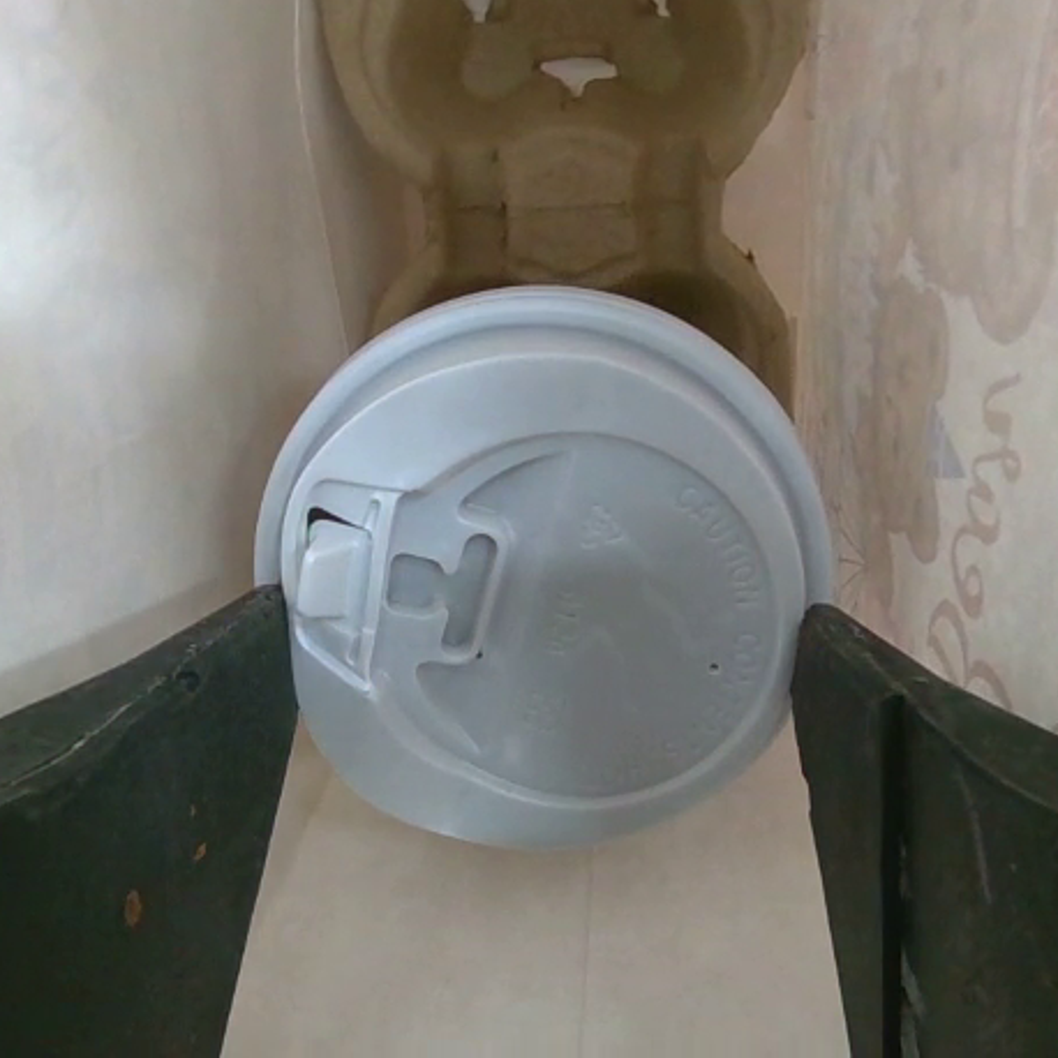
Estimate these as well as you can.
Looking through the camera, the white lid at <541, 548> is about 139 mm away.
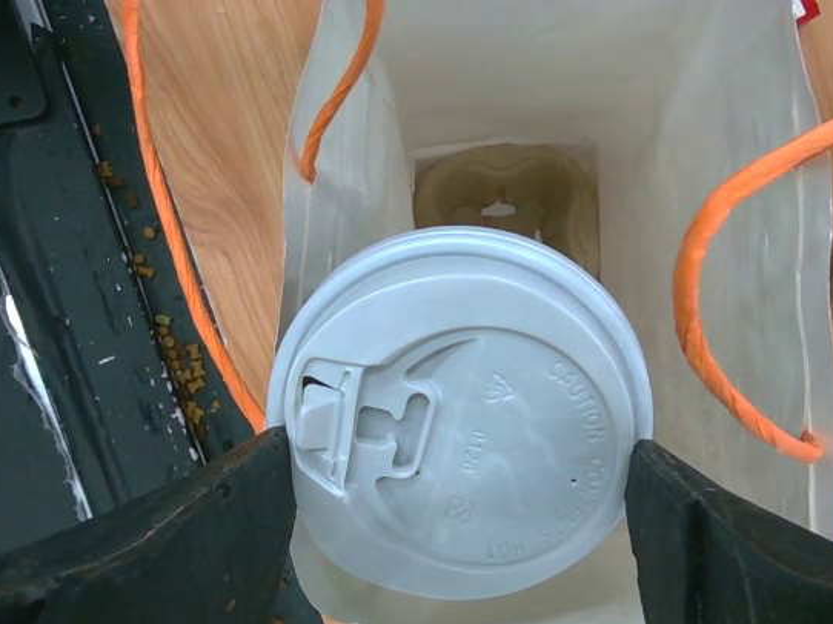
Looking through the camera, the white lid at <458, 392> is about 138 mm away.
